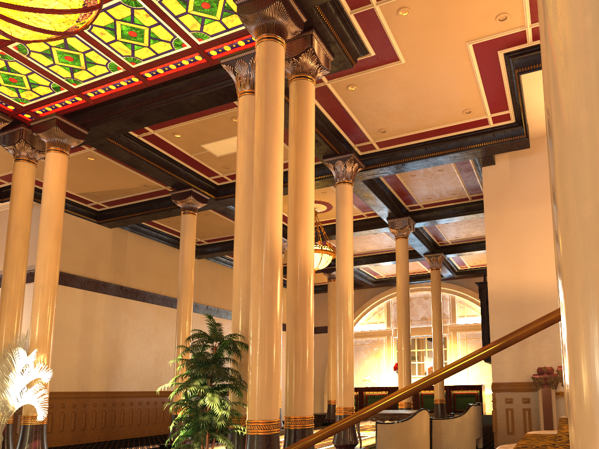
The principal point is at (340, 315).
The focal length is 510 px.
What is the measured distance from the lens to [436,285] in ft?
57.5

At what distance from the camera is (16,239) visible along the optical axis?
28.8ft

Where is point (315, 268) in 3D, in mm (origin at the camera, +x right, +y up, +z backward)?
(-668, 1246, -13473)

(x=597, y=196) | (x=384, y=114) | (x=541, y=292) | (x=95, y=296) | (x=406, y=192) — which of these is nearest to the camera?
(x=597, y=196)

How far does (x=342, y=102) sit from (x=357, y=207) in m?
5.15

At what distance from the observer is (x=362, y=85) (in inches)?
330

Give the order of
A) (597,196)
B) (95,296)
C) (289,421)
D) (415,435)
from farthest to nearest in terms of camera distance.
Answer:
(95,296) > (415,435) > (289,421) > (597,196)

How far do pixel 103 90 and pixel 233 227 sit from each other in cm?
718

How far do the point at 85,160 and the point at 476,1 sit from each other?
8412mm

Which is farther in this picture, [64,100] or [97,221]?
[97,221]

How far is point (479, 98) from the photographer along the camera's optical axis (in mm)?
8824

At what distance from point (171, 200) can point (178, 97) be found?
511 cm

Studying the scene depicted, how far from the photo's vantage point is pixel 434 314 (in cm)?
1740

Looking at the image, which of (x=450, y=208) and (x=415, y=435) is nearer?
(x=415, y=435)

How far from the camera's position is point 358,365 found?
23.2 meters

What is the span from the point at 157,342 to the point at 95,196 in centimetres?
492

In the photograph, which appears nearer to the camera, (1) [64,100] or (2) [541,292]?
(1) [64,100]

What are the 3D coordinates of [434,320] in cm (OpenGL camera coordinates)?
(324, -17, -1737)

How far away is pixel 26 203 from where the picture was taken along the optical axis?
894 centimetres

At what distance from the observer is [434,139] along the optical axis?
10.2m

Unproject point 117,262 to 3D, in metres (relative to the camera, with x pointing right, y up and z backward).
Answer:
(-6.38, 1.50, -14.55)

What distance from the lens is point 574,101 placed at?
739 mm

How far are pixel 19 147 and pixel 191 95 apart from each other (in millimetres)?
3426
